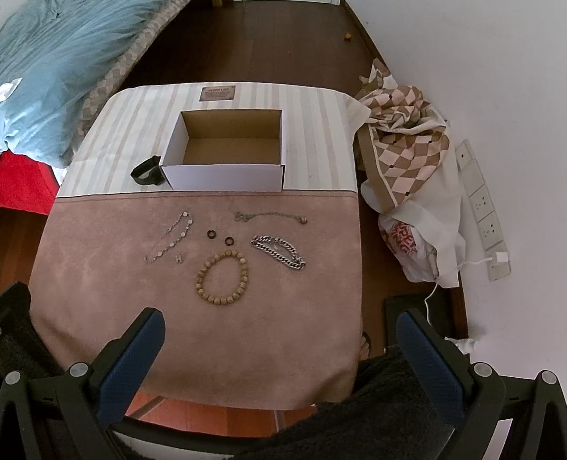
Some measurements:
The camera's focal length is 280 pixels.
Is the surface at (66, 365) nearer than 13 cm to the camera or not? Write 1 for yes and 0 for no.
0
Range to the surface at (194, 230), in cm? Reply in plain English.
The camera is separated from the surface at (194, 230) by 40.0 cm.
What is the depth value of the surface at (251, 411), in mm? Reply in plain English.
The surface at (251, 411) lies at roughly 655 mm from the camera.
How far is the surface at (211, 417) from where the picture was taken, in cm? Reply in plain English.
From the lens, the surface at (211, 417) is about 63.7 cm away.
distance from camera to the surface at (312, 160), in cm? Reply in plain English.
The z-distance from the camera to the surface at (312, 160) is 46.4 cm.
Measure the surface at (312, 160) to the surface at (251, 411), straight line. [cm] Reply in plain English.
The surface at (312, 160) and the surface at (251, 411) sit about 67.5 cm from each other.
